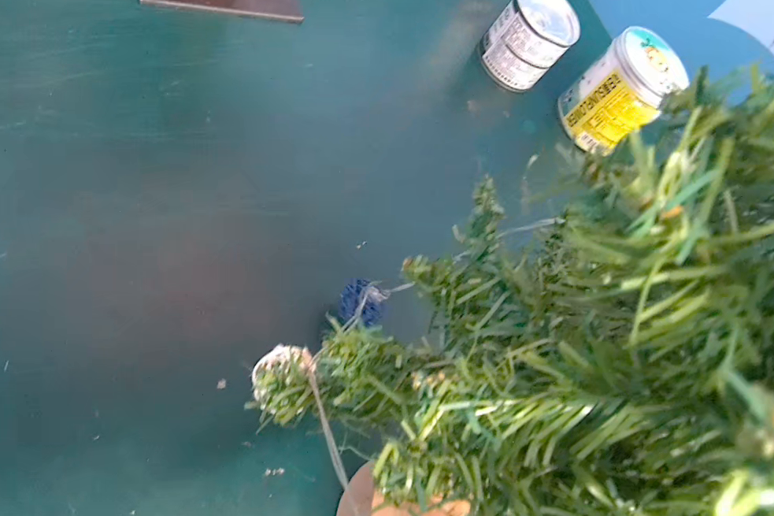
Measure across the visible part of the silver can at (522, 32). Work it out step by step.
Real size ≈ 6.9 cm
Endpoints: (501, 12), (554, 62)
Size in the image = √((554 − 501)² + (62 − 12)²) = 73 px
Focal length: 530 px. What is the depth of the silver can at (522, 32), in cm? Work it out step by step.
Depth = focal length × real size / size in the image = 530 × 6.9 / 73 = 50.1 cm
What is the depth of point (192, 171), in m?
0.372
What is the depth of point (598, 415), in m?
0.130
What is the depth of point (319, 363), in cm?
21.7
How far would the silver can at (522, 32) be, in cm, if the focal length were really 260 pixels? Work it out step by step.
Depth = focal length × real size / size in the image = 260 × 6.9 / 73 = 24.6 cm
